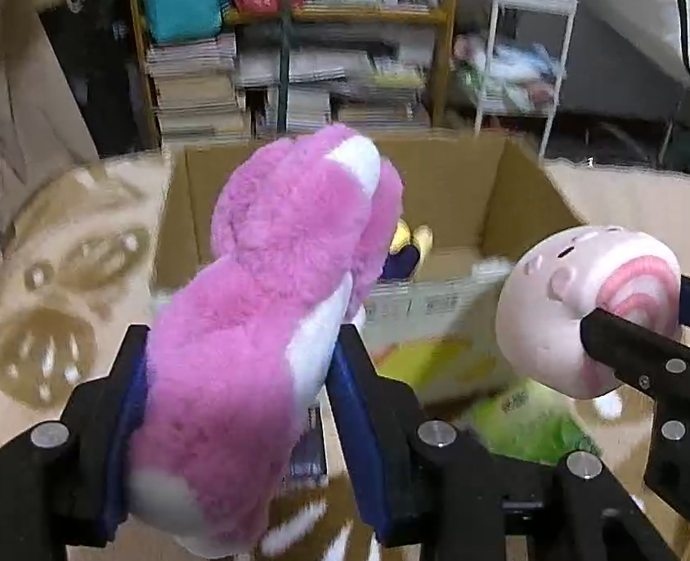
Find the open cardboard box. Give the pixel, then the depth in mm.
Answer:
(520, 199), 353 mm

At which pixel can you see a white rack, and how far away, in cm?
(528, 35), 111.9 cm

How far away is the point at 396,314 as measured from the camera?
9.64 inches

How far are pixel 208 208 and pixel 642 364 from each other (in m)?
0.297

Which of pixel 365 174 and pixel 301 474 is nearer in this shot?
pixel 365 174

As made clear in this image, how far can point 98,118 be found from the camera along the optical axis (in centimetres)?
102.3

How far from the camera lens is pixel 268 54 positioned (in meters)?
1.024

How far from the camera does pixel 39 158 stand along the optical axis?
93.5cm

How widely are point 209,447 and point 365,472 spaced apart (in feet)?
0.092

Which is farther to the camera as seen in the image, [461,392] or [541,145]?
[541,145]

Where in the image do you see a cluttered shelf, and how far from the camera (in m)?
(291, 2), 0.915 m

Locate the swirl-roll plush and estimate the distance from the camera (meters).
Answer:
(585,307), 0.170 meters

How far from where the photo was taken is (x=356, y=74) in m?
1.078

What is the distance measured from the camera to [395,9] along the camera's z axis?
97.2 centimetres

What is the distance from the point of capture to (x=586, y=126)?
1.487m

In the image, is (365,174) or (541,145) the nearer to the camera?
(365,174)

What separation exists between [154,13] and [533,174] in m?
0.859

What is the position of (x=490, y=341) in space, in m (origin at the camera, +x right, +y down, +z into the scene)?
(0.084, 0.036, 0.280)

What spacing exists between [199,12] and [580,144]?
3.929 ft

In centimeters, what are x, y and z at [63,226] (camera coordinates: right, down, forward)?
(-27.7, -4.8, 44.1)

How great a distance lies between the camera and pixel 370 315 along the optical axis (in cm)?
24.2
